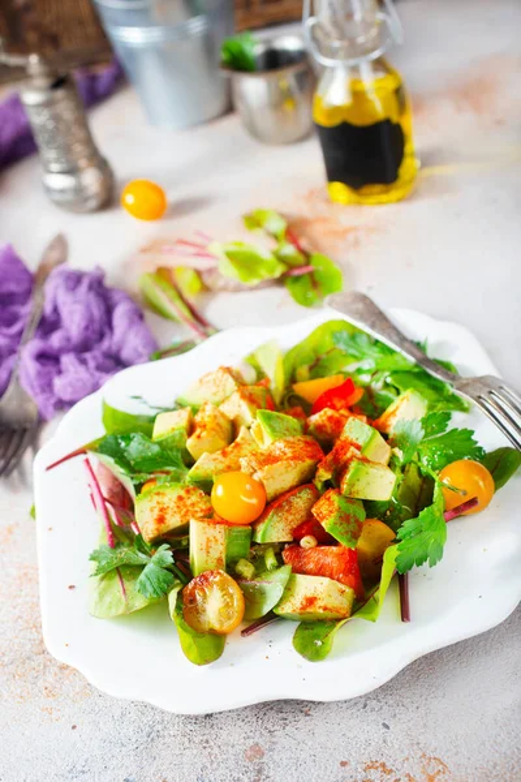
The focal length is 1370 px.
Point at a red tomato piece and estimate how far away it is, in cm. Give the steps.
Pixel: (327, 564)
Edge pixels: (283, 551), (360, 575)
Span in pixels = sqrt((360 - 283)**2 + (575 - 551)**2) = 81 px
True span ~ 3.4 cm
Distance = focal length * true span / span in pixels = 1370 * 3.4 / 81 = 57.5 cm
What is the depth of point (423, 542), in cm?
57.1
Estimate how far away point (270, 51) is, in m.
0.948
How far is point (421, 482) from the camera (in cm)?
62.2
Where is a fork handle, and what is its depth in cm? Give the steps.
Pixel: (384, 330)
Edge pixels: (335, 293), (453, 382)
Span in pixels = sqrt((453 - 335)**2 + (382 - 293)**2) = 148 px
True span ~ 7.5 cm
Distance = focal length * true span / span in pixels = 1370 * 7.5 / 148 = 69.4 cm
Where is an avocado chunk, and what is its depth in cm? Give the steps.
Pixel: (314, 600)
Edge pixels: (279, 601), (353, 598)
Span in pixels = sqrt((353 - 279)**2 + (601 - 598)**2) = 74 px
True span ~ 3.1 cm
Distance = focal length * true span / span in pixels = 1370 * 3.1 / 74 = 57.4 cm
